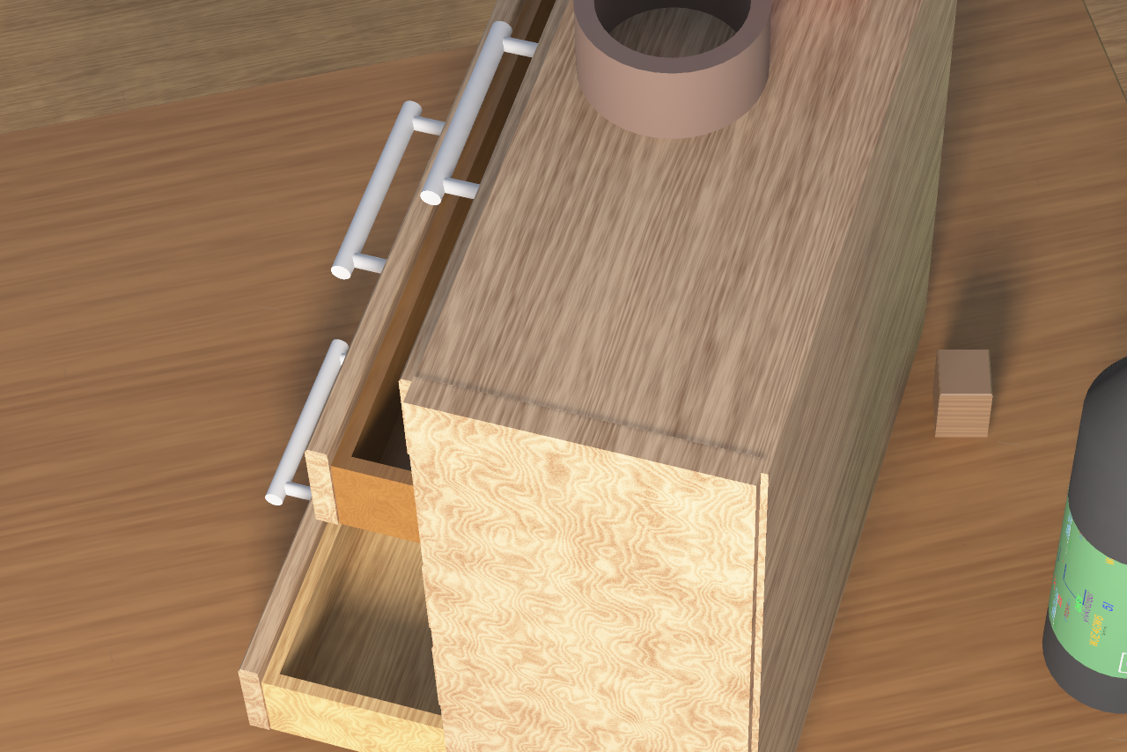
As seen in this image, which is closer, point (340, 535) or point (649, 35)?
point (649, 35)

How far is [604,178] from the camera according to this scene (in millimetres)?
1540

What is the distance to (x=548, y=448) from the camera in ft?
4.790

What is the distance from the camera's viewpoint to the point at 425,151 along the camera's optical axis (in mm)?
2097

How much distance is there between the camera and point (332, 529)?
1846 mm

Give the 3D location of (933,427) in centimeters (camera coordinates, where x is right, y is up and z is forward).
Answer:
(22.6, -3.2, 195.7)

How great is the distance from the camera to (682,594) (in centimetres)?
152.7

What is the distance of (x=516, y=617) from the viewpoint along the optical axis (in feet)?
5.224

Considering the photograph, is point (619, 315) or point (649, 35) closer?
point (619, 315)

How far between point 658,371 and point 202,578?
0.522m

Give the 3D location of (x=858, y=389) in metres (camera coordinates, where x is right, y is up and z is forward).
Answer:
(0.158, -0.007, 1.717)

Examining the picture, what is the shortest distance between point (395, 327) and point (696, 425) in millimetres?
232

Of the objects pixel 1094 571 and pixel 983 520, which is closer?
pixel 1094 571

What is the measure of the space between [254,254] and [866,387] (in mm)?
477

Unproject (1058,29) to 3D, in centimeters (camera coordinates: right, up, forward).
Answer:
(33.2, 23.2, 214.3)

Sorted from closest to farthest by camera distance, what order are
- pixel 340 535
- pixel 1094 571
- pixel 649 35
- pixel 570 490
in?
pixel 570 490 < pixel 649 35 < pixel 1094 571 < pixel 340 535

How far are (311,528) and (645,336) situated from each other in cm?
40.8

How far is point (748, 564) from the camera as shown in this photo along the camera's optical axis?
58.57 inches

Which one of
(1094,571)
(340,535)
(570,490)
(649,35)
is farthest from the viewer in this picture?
(340,535)

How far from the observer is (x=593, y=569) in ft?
5.029

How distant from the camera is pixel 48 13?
10.468 ft

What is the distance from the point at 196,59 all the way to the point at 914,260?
4.708 feet

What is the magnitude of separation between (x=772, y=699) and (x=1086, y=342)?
0.442 meters
